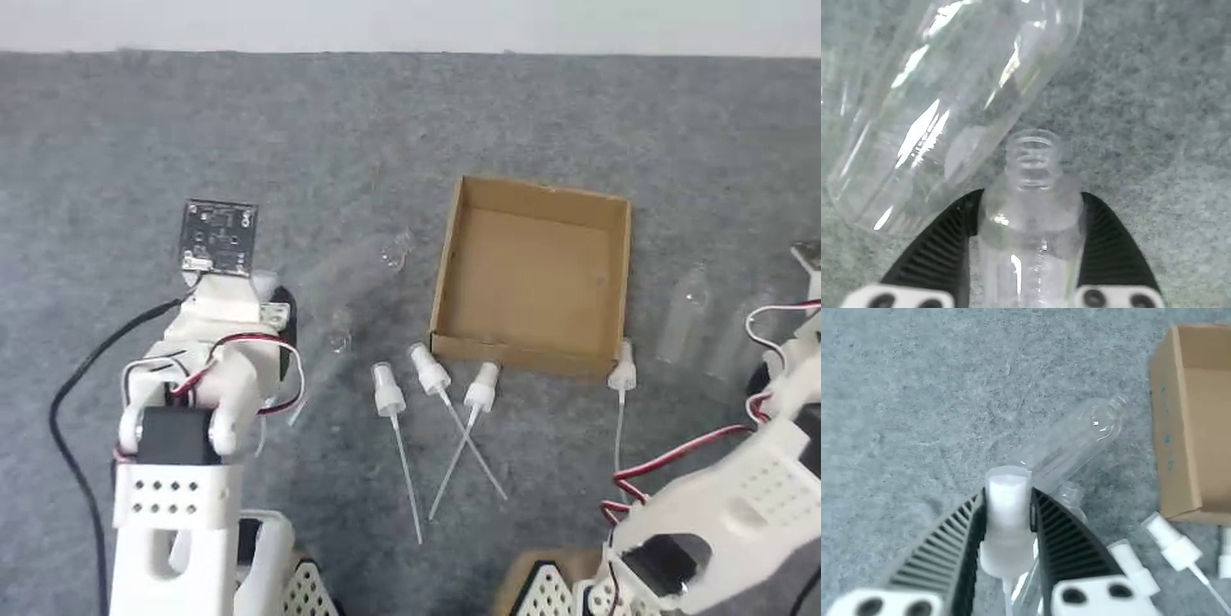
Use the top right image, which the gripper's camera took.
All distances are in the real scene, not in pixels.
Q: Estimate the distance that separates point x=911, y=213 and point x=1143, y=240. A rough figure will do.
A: 11 cm.
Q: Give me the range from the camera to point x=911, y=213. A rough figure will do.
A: 14 cm.
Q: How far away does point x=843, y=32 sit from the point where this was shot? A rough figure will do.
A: 11 cm.
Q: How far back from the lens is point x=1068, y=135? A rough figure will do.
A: 12 cm.
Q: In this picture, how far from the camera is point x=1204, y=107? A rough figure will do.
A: 11 cm.
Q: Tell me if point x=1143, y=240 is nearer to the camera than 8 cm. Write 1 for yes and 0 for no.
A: 0
